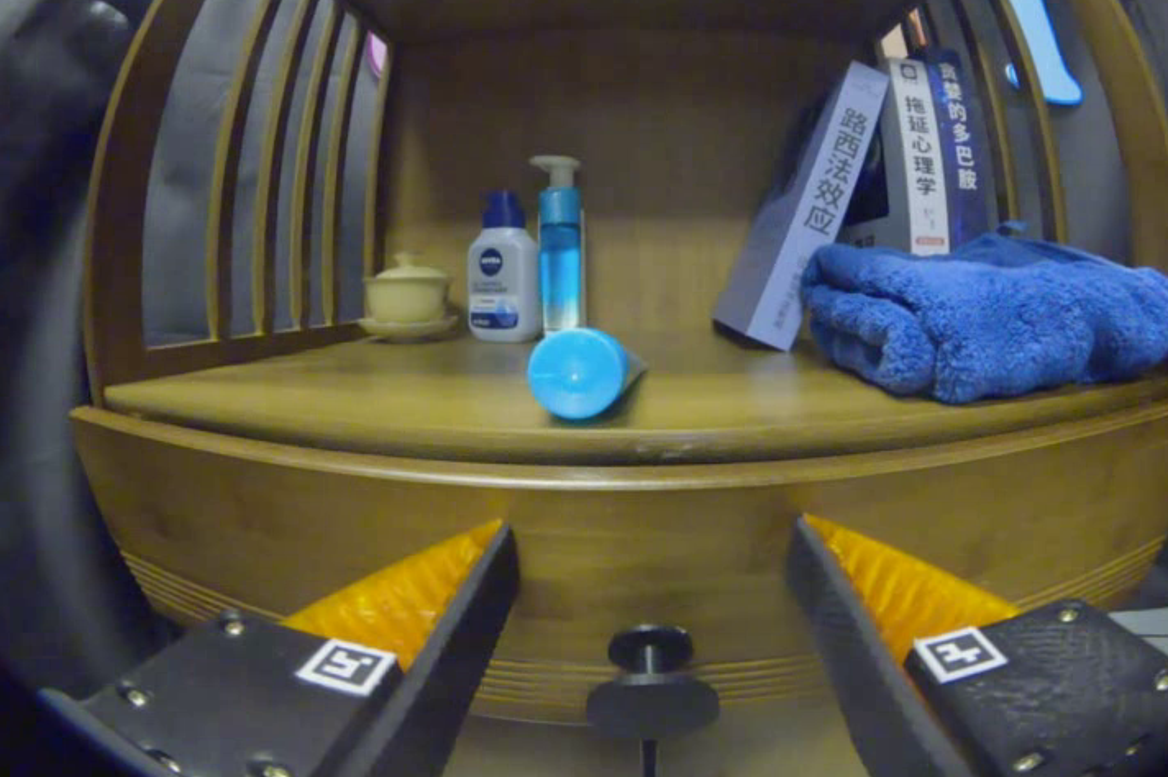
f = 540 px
If the photo were rotated a quarter turn counterclockwise, would the blue towel at (1001, 318) end up nearer the top or bottom?
Top
Which half of the picture (left or right) would you mask so that the part of the blue towel at (1001, 318) disappears?
Right
